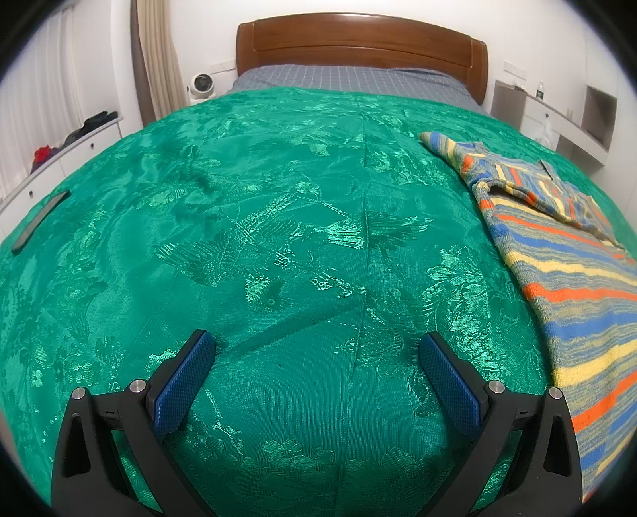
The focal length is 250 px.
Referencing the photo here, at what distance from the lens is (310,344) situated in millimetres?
91

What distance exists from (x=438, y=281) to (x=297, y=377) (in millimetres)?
81

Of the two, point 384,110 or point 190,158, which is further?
point 384,110

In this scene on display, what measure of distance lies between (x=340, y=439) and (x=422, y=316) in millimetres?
62

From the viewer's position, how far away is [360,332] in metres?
0.095

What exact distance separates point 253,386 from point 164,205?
167 mm

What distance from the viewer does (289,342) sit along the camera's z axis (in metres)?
0.092

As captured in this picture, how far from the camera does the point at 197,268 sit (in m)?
0.120

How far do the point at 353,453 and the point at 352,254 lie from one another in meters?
0.091

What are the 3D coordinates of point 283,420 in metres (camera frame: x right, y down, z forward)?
(-0.011, 0.056, 0.071)

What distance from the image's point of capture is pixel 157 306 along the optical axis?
10.2 centimetres

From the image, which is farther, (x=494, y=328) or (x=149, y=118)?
(x=149, y=118)

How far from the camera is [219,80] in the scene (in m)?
1.412

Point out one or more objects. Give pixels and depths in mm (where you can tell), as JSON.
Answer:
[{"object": "green bedspread", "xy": [279, 239], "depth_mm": 132}, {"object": "striped knit sweater", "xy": [565, 255]}, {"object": "wooden headboard", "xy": [358, 44]}, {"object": "dark flat bar", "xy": [38, 219]}]

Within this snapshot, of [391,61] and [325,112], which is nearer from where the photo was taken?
[325,112]

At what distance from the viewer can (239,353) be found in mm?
88

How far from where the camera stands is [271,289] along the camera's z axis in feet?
0.357

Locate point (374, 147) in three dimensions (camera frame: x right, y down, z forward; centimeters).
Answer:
(6.6, -12.8, 24.8)
